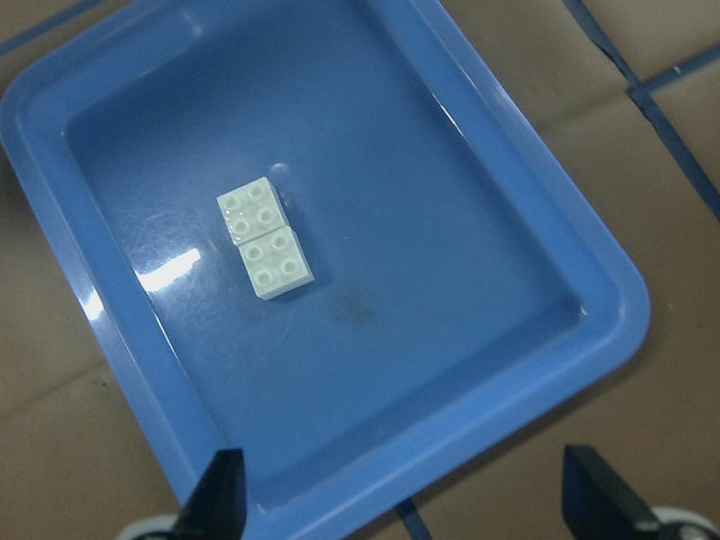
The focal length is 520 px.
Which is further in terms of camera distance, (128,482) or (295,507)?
(128,482)

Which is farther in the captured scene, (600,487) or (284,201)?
(284,201)

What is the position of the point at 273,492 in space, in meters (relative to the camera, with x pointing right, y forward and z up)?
(-0.049, 0.293, -0.124)

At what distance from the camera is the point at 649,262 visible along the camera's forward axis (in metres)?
0.294

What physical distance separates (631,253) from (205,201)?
0.255 meters

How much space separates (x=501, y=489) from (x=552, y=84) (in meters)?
0.238

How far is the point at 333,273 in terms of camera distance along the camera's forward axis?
31.1cm

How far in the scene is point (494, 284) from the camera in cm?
30.0

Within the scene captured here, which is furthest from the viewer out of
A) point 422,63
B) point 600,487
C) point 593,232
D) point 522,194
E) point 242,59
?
point 242,59

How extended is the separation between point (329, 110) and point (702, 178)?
0.732 ft

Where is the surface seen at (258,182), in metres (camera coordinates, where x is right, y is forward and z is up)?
(-0.061, 0.306, 0.051)

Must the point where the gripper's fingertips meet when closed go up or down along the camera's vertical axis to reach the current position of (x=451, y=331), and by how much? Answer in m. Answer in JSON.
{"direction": "up", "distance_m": 0.023}

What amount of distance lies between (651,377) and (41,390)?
0.356m

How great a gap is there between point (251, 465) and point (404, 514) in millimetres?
90

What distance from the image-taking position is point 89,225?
32.1 centimetres

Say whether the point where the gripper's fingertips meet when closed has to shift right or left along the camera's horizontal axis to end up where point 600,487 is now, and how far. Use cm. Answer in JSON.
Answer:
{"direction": "right", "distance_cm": 4.4}

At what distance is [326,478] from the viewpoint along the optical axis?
0.290m

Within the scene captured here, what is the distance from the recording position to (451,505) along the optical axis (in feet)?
0.932

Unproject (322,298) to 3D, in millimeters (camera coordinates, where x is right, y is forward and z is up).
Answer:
(-24, 309, -17)

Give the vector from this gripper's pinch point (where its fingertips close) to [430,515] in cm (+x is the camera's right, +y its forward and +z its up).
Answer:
(2.5, 12.4, -7.6)

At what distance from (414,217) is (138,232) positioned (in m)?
0.172

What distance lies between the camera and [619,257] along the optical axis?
0.264 metres

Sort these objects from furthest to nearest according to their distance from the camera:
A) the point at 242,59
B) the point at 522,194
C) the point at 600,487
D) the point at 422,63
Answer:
the point at 242,59
the point at 422,63
the point at 522,194
the point at 600,487

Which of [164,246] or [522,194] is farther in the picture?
[164,246]

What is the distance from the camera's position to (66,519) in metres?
0.304

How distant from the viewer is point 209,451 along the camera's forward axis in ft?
0.959

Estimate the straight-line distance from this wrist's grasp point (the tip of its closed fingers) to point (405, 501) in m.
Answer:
0.144
